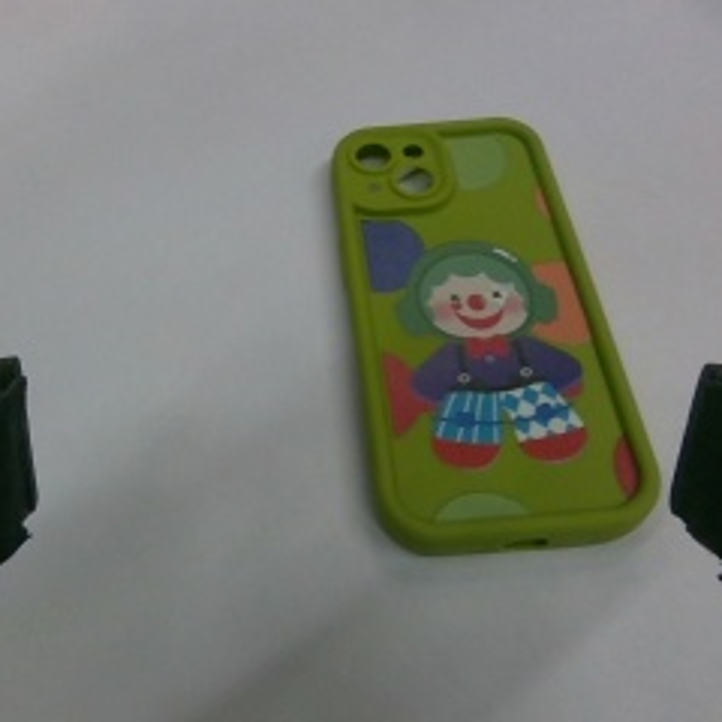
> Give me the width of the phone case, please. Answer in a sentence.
The physical width of the phone case comes out to 2.9 inches.
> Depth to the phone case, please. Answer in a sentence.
Seen from the camera, the phone case lies at a depth of 7.1 inches.
